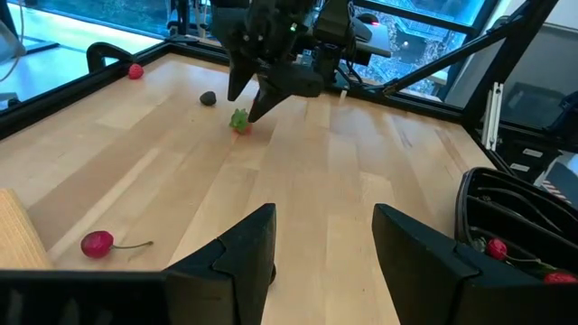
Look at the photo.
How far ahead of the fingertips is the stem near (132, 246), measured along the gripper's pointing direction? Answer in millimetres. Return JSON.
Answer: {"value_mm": 120}
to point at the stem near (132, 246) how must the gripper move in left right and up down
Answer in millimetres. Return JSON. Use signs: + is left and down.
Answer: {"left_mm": 152, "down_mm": 100}
